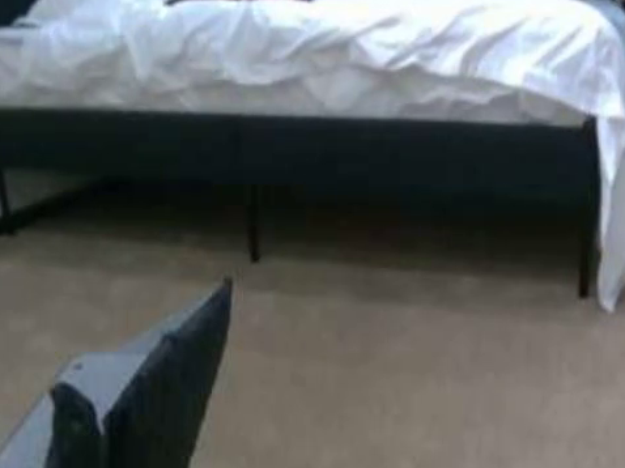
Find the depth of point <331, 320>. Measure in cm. roughly 157.0 cm
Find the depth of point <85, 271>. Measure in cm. roughly 203.3 cm
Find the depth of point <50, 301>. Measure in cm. roughly 184.6 cm
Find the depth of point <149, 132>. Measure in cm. roughly 206.4 cm
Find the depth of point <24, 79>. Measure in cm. roughly 223.3 cm
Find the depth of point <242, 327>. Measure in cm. roughly 158.7 cm
